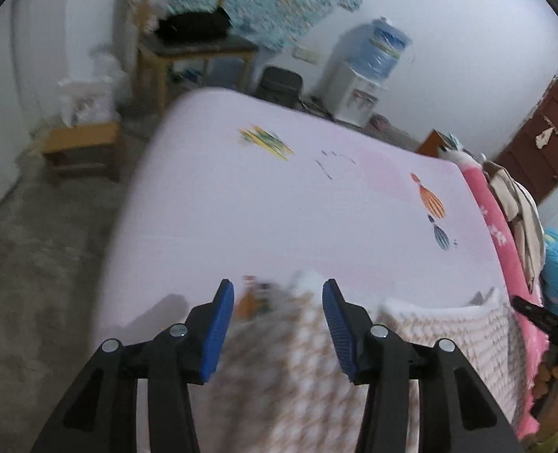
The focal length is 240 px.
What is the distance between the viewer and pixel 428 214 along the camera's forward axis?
0.318 m

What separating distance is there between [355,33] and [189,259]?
5.090 ft

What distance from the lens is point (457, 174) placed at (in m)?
0.409

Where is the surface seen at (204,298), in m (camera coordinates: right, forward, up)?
(-0.053, 0.157, -0.051)

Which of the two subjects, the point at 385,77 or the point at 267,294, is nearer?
the point at 267,294

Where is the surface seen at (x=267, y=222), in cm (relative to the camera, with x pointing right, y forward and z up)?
(-1.0, 21.0, 0.3)

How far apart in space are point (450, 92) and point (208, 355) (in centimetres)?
204.1

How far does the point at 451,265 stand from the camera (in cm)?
27.6

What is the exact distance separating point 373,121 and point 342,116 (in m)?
0.339

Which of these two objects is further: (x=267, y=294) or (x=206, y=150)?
(x=206, y=150)

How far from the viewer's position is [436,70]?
3.536ft

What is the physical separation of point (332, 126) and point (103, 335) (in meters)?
0.396

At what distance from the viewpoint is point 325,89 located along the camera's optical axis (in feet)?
4.514

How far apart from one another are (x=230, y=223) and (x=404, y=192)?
27.0 cm

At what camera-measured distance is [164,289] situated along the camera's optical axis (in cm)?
15.1

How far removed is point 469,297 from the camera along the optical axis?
9.90 inches

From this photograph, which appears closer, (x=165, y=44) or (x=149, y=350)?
(x=149, y=350)

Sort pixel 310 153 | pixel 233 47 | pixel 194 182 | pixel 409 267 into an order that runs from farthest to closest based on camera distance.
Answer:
pixel 233 47, pixel 310 153, pixel 409 267, pixel 194 182

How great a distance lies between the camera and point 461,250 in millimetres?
302

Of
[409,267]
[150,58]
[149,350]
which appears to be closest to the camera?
[149,350]

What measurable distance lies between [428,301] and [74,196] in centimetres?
96.0

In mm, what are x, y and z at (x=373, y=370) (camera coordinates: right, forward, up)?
(31, 63, -47)

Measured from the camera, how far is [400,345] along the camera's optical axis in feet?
0.220
